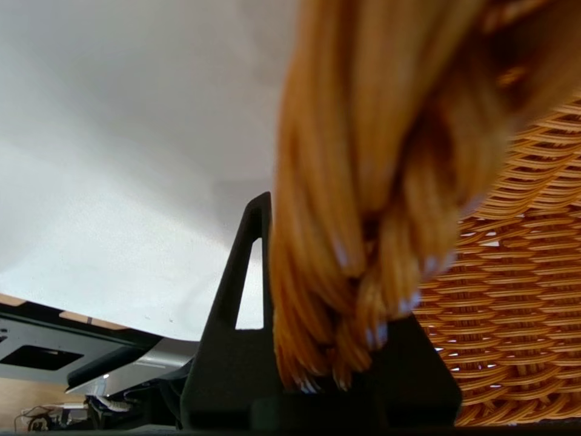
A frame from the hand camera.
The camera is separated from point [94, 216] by 17 cm.
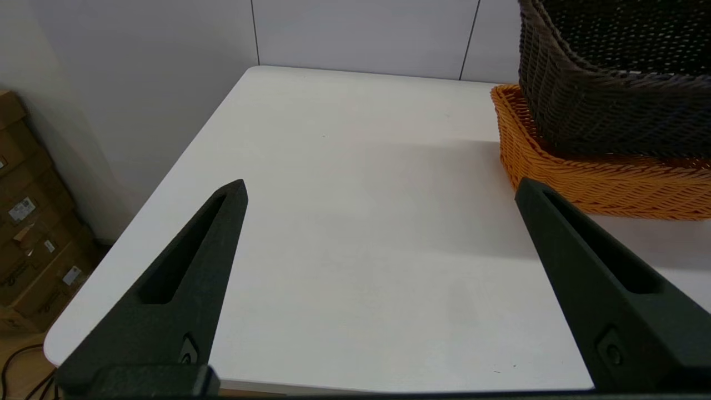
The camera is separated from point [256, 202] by 41 cm.
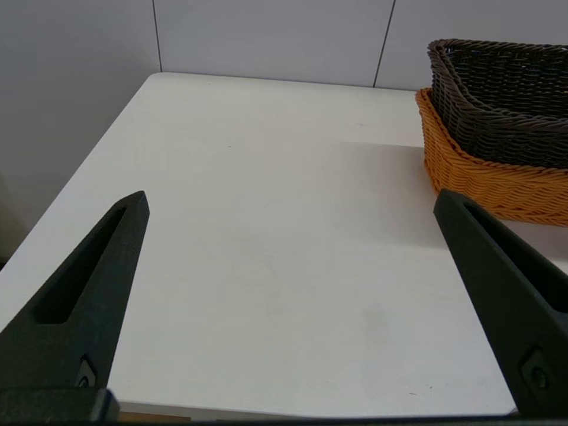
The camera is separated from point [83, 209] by 40 cm.
